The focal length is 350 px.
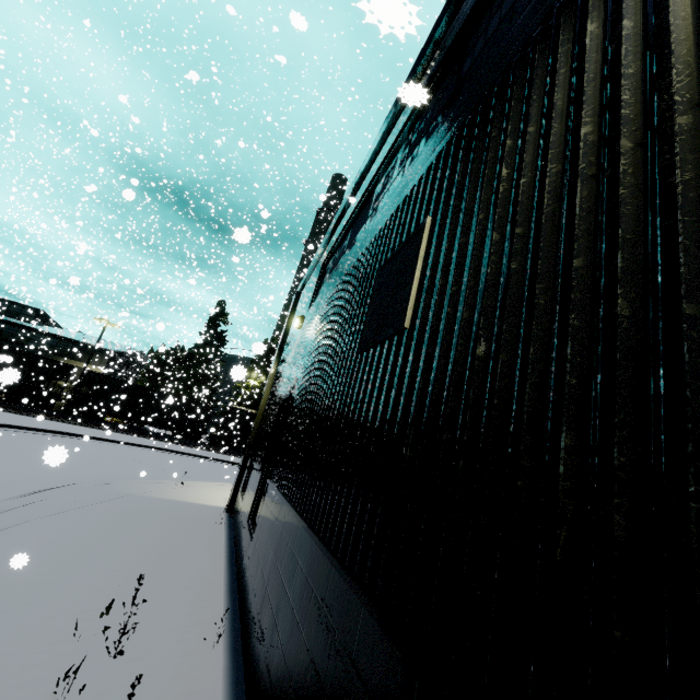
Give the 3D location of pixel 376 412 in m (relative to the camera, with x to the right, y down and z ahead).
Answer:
(0.20, 0.47, 2.62)

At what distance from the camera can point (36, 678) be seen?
3.02 m

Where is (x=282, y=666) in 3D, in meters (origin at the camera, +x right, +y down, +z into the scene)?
(-0.53, 2.50, 2.76)

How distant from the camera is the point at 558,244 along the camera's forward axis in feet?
4.66

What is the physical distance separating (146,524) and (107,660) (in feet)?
15.9

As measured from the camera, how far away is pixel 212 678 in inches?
140

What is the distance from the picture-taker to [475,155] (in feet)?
8.04

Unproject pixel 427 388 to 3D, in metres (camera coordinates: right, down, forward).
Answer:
(0.45, 0.23, 2.04)

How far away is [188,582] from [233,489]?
18.1 feet

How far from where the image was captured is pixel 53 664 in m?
3.22

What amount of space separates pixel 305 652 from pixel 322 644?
1.06ft

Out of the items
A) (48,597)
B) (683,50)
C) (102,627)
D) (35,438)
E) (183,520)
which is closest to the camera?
(683,50)

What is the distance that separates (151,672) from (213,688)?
631 millimetres

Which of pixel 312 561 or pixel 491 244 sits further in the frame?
pixel 312 561

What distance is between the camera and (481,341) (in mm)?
1690

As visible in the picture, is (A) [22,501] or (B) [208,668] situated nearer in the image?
(B) [208,668]

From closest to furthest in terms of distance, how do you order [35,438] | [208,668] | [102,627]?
[208,668] < [102,627] < [35,438]

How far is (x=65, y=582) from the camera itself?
4625mm

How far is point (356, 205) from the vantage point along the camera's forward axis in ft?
23.3

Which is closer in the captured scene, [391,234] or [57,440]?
[391,234]

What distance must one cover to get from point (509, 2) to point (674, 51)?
2.95 meters

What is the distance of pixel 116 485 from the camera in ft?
34.7

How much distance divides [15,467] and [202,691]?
37.8ft
